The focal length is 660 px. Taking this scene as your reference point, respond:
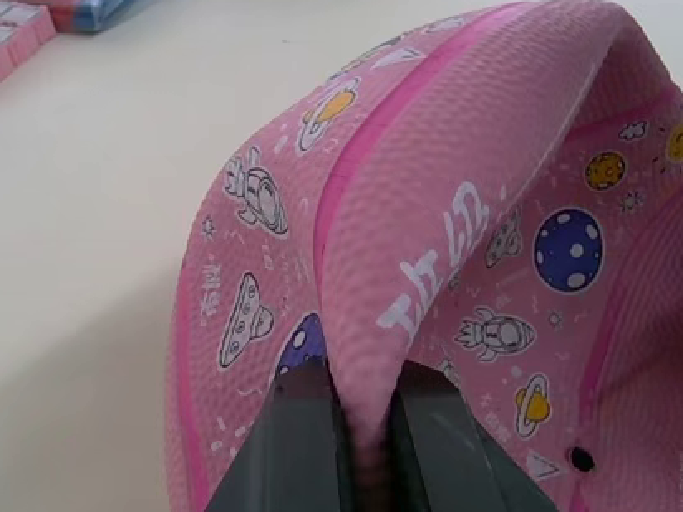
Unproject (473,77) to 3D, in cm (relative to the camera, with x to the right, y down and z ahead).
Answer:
(2.1, -2.8, 10.9)

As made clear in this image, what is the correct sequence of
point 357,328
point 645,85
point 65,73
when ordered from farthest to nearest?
1. point 65,73
2. point 645,85
3. point 357,328

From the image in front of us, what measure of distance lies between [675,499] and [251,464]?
0.134m

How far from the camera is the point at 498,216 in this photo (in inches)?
3.91

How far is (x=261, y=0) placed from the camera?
1.610ft

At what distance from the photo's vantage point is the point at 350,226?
0.281 feet

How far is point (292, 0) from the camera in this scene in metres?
0.489

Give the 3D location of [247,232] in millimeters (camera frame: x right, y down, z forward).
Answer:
(-19, -5, 131)

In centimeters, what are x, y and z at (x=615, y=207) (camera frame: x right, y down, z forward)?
(6.9, -1.2, 17.1)

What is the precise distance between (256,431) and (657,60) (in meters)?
0.132

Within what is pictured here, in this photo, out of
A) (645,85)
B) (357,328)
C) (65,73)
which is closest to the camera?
(357,328)

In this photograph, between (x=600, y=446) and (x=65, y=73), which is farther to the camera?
(x=65, y=73)

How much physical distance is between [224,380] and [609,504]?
0.337 feet

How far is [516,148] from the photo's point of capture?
103 millimetres

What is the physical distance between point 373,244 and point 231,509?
37 millimetres

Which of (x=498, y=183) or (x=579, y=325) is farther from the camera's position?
(x=579, y=325)

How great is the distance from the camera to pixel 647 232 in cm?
17.3

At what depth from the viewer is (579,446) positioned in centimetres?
17.1

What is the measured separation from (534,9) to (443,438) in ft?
0.289

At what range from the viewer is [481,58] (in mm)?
112

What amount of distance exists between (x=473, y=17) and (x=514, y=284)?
0.068 meters

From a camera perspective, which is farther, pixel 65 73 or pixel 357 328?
pixel 65 73

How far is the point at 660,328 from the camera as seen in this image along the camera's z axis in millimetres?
178
